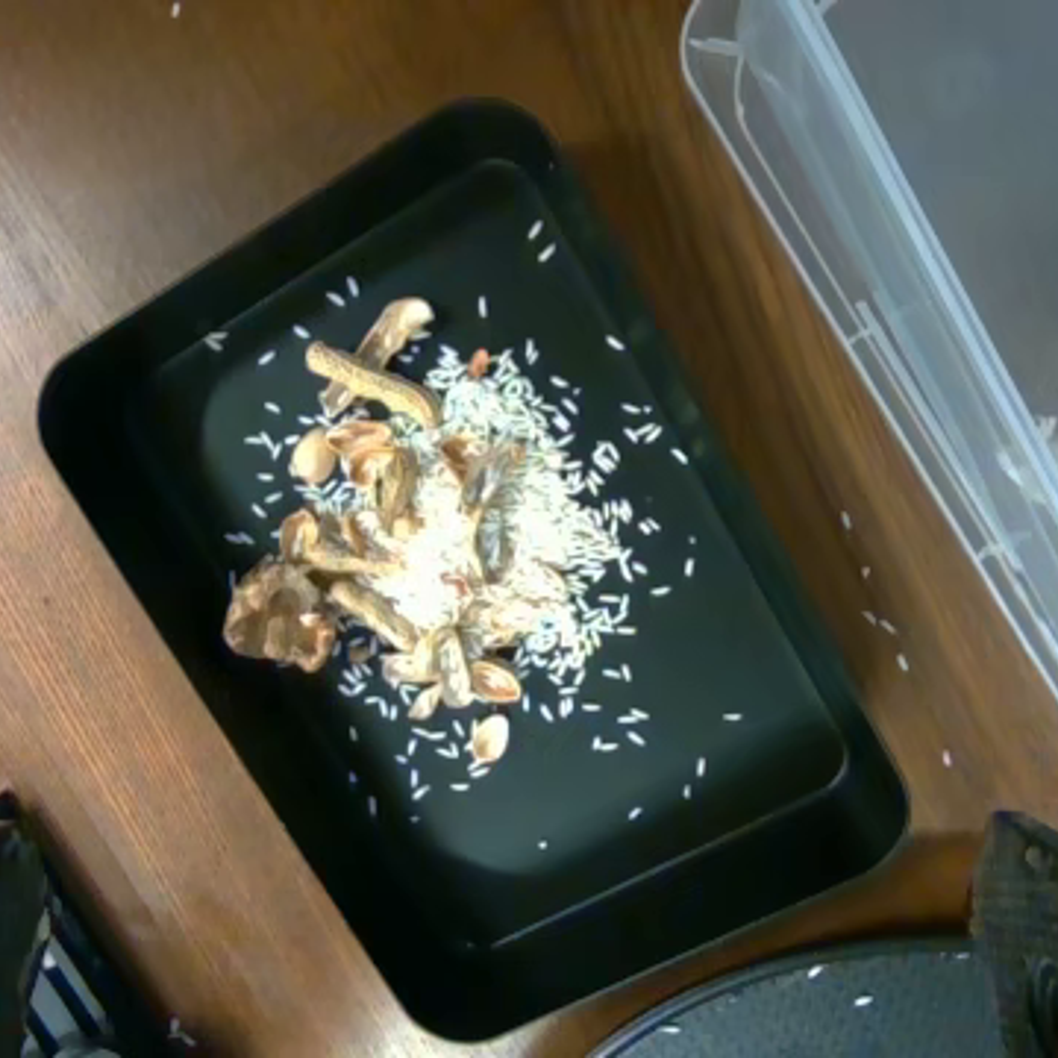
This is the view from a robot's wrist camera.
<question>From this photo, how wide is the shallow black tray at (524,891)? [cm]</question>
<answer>Something like 19.3 centimeters.</answer>
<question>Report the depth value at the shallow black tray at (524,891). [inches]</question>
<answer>Looks like 14.3 inches.</answer>
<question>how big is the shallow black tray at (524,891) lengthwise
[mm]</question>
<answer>It's 283 millimeters long.</answer>
